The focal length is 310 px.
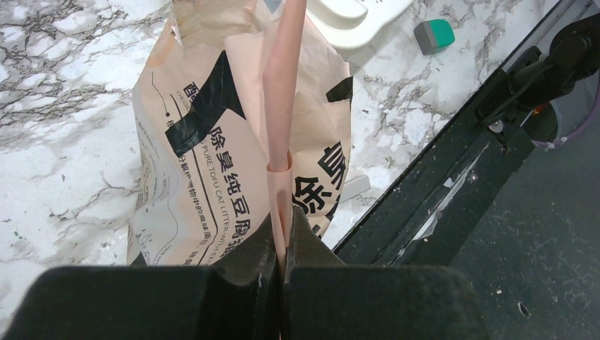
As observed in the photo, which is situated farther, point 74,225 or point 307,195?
point 74,225

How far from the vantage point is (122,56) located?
1.067 ft

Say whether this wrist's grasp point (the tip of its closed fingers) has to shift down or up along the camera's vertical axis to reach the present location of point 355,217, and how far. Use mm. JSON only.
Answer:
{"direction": "down", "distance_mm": 35}

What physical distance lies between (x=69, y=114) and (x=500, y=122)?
0.562m

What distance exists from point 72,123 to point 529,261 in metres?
0.608

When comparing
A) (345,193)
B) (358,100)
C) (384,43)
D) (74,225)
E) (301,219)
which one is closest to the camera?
(301,219)

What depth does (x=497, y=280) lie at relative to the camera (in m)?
0.423

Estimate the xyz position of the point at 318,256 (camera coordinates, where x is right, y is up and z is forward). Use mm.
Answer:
(4, -23, 85)

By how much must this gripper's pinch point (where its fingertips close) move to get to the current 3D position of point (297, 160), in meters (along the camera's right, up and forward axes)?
(0.005, 0.025, 0.003)

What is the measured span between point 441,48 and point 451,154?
0.158m

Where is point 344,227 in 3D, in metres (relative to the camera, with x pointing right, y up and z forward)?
(0.051, -0.064, 0.369)

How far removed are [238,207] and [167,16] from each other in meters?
0.310

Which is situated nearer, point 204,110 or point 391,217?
point 204,110

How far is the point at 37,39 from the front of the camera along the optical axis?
0.304 meters

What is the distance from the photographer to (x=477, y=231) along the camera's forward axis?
1.397ft

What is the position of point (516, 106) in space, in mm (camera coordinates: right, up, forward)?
(339, 106, 479)

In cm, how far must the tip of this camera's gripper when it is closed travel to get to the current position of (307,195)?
1.6

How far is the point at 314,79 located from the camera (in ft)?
0.539

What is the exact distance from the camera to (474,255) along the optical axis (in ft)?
1.370

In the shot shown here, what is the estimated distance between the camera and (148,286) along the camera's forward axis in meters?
0.033

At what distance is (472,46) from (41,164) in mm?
593

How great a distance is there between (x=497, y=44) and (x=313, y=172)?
519mm

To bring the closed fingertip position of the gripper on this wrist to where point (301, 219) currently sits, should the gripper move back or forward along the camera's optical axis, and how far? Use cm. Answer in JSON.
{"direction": "back", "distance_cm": 2.7}

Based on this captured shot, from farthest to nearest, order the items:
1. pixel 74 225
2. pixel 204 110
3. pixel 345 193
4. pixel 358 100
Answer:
pixel 358 100 → pixel 345 193 → pixel 74 225 → pixel 204 110

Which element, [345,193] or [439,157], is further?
[439,157]

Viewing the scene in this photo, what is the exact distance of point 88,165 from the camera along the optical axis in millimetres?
299

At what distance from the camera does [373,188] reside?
390mm
